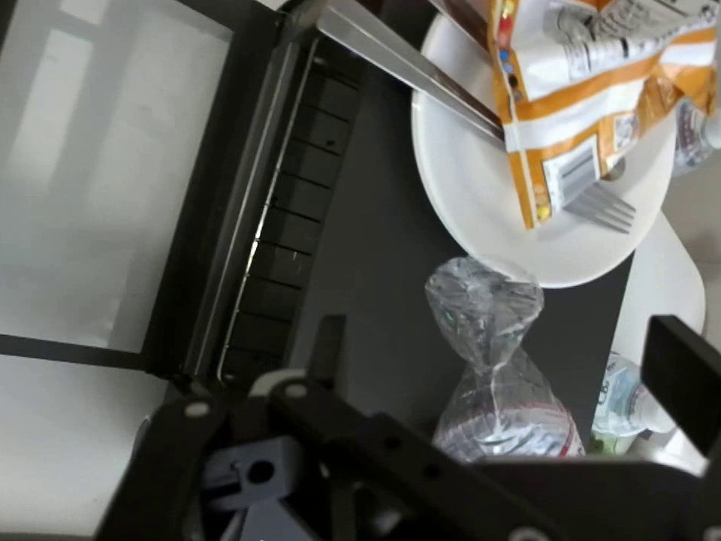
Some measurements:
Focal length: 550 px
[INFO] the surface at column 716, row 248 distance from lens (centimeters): 99
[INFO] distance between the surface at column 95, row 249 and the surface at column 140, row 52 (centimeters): 14
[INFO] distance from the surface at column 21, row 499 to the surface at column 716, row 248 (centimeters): 110
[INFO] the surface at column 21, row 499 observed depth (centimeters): 41
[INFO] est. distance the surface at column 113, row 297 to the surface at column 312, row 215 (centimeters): 16
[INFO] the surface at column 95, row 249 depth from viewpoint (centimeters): 41
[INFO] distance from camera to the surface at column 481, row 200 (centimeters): 29
